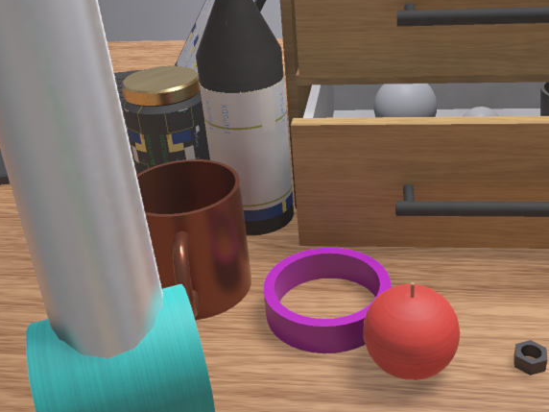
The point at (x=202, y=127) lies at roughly twenty-four inches from the camera.
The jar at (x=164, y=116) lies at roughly twenty-three inches from the camera.
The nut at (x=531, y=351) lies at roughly sixteen inches from the camera.
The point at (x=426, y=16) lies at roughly eighteen inches from the camera.
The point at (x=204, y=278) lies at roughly eighteen inches from the camera.
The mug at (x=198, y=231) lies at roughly seventeen inches from the camera.
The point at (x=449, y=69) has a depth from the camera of twenty inches.
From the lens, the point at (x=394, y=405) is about fifteen inches away.
